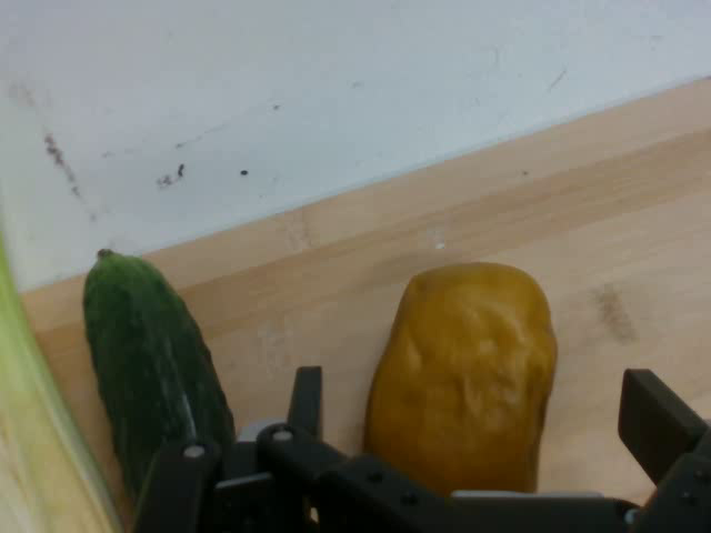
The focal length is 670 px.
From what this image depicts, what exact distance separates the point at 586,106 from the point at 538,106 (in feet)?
0.07

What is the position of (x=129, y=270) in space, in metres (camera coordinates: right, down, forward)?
(-0.083, 0.002, 0.247)

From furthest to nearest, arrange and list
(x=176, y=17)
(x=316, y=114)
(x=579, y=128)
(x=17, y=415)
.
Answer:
1. (x=176, y=17)
2. (x=316, y=114)
3. (x=579, y=128)
4. (x=17, y=415)

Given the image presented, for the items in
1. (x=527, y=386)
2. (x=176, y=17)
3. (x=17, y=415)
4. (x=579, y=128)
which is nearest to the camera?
(x=527, y=386)

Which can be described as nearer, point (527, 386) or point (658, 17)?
point (527, 386)

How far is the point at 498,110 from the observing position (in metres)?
0.29

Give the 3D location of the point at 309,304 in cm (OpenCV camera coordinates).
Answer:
(-1.9, 1.6, 26.7)

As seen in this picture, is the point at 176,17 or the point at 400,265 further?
the point at 176,17

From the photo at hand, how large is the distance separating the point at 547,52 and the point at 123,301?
8.19 inches

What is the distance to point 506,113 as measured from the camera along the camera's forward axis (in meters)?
0.29

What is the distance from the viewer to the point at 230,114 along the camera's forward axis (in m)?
0.31

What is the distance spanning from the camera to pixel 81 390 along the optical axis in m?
0.26

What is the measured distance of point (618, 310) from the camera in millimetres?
250

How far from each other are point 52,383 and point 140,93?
0.15 metres

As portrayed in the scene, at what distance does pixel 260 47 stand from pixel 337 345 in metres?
0.16

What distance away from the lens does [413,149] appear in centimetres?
29.4

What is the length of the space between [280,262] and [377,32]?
0.405 ft

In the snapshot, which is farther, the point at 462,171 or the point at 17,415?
the point at 462,171

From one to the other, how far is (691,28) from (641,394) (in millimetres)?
206

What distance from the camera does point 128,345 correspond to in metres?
0.23

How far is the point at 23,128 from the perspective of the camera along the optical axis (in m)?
0.33

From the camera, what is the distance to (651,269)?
254 millimetres

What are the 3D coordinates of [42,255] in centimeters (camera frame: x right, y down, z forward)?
(-13.9, -0.4, 30.1)
